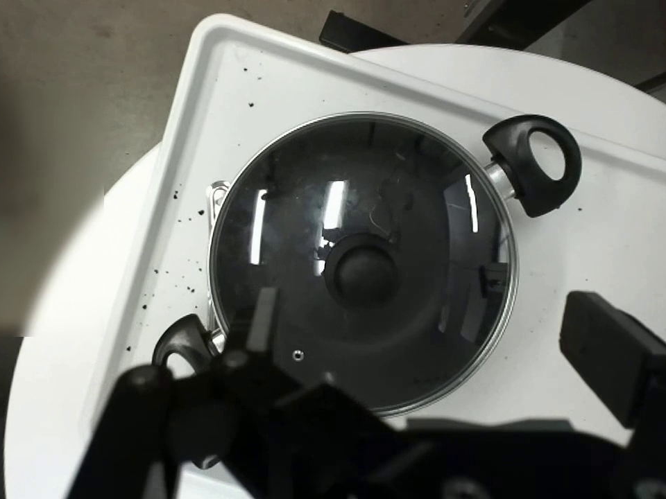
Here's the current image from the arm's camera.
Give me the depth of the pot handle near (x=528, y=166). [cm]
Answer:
40.0 cm, roughly.
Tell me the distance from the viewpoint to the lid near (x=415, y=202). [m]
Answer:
It's roughly 0.465 m from the lens.
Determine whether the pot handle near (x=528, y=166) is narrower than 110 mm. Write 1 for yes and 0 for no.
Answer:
1
